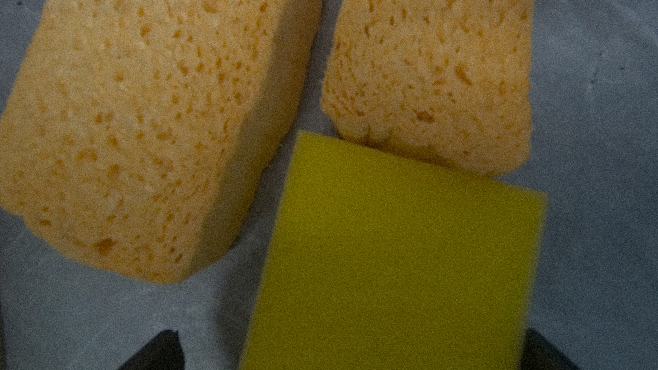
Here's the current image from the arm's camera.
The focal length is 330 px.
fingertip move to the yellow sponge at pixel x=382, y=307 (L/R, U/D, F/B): right by 0.9 cm; up by 1.5 cm; back by 0.0 cm
